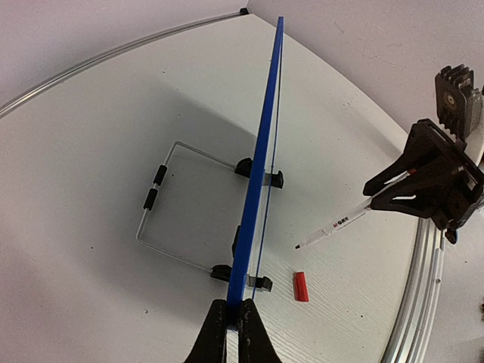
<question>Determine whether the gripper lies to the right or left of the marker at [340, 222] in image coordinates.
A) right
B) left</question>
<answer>B</answer>
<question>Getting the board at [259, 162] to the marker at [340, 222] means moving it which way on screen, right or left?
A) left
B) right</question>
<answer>B</answer>
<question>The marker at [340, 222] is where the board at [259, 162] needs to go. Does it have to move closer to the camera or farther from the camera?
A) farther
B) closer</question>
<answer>A</answer>
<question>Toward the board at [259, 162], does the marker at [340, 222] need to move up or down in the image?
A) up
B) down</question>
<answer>A</answer>
